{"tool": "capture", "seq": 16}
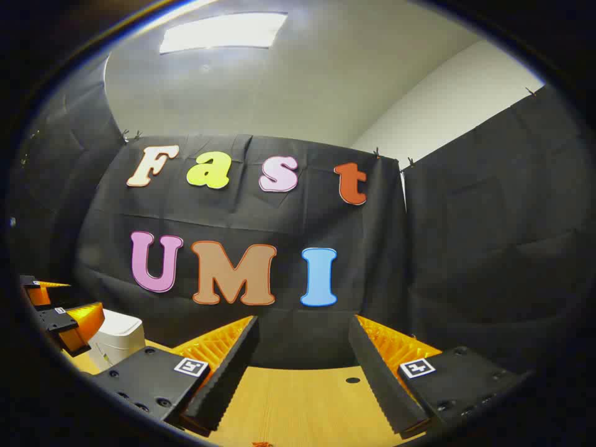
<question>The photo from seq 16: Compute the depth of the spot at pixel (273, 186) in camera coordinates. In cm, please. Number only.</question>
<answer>91.8</answer>
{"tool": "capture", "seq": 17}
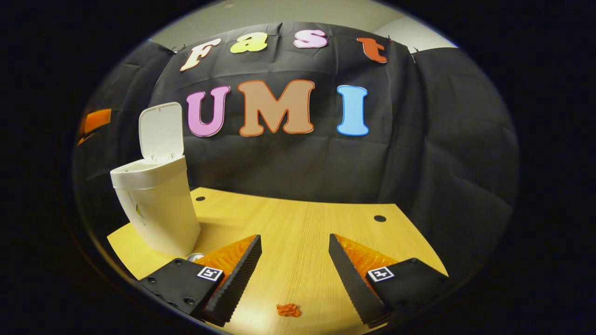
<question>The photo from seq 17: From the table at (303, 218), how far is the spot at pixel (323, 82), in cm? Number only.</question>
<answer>62.1</answer>
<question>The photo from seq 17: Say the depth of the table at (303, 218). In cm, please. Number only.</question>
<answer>48.0</answer>
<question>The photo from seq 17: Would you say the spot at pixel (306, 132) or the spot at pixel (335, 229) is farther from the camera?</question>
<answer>spot at pixel (306, 132)</answer>
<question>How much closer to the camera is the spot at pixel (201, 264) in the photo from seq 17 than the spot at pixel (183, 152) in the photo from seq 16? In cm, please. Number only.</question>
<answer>90.6</answer>
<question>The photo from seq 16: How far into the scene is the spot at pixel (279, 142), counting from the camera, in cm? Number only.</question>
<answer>111.4</answer>
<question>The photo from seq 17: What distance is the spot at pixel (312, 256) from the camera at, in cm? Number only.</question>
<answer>31.9</answer>
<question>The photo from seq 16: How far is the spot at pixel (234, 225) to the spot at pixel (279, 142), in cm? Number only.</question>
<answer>64.7</answer>
